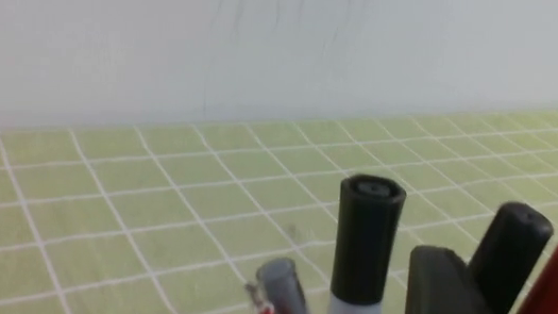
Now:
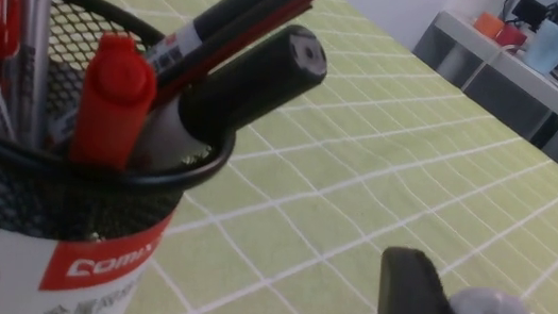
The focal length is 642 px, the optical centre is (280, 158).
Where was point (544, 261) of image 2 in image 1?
out of view
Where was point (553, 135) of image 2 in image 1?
out of view
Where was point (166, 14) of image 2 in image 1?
[481, 213]
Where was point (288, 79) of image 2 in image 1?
moved
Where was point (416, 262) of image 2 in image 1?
on the gripper
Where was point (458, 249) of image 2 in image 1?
out of view
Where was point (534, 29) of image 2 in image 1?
out of view
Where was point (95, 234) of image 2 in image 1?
out of view
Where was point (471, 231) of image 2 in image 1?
out of view
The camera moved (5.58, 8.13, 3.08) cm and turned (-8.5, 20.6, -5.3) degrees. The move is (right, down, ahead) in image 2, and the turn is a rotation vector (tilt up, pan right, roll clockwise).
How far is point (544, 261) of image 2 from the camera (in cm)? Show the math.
Same point in image 1: out of view, so can't triangulate
Depth ≈ 46.4 cm
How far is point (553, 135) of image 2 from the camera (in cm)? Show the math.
Same point in image 1: out of view, so can't triangulate
Depth ≈ 147.2 cm
